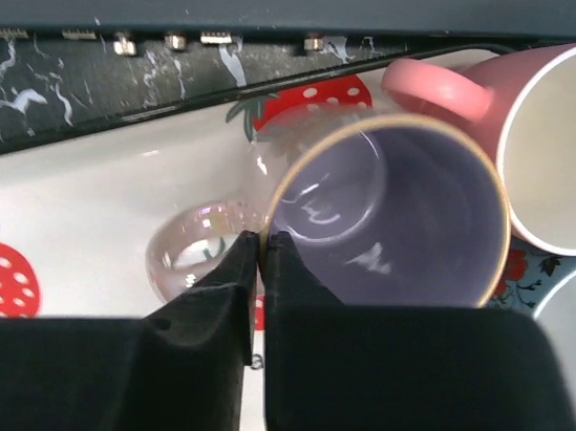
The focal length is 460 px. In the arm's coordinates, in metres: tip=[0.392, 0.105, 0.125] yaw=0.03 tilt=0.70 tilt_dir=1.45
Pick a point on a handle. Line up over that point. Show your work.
Handle: pixel (418, 82)
Going straight down, the gripper lands at: (246, 184)
Offset right in the image ≈ 0.062 m
Offset up in the image ≈ 0.052 m
Image right, in the arm's axes = (cos(yaw), sin(yaw)) = (cos(0.03), sin(0.03)) = (1.000, 0.030)
Image up, in the arm's axes = (-sin(yaw), cos(yaw)) = (-0.030, 1.000)
Move = offset right × image right + offset up × image up = 0.062 × (1.000, 0.030) + 0.052 × (-0.030, 1.000) = (0.060, 0.054) m
Target = tip + move = (0.392, 0.105) + (0.060, 0.054) = (0.452, 0.159) m
Distance to move = √(0.060² + 0.054²) = 0.081 m
Lined up before moving (within 0.02 m)? 0.081 ≥ 0.02, so no
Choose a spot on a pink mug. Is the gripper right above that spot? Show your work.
Pink mug: pixel (572, 111)
Going straight down, the gripper lands at: (246, 184)
Offset right in the image ≈ 0.144 m
Offset up in the image ≈ 0.041 m
Image right, in the arm's axes = (cos(yaw), sin(yaw)) = (cos(0.03), sin(0.03)) = (1.000, 0.030)
Image up, in the arm's axes = (-sin(yaw), cos(yaw)) = (-0.030, 1.000)
Move = offset right × image right + offset up × image up = 0.144 × (1.000, 0.030) + 0.041 × (-0.030, 1.000) = (0.143, 0.045) m
Target = tip + move = (0.392, 0.105) + (0.143, 0.045) = (0.535, 0.150) m
Distance to move = √(0.143² + 0.045²) = 0.150 m
Lined up (within 0.02 m)? 0.150 ≥ 0.02, so no
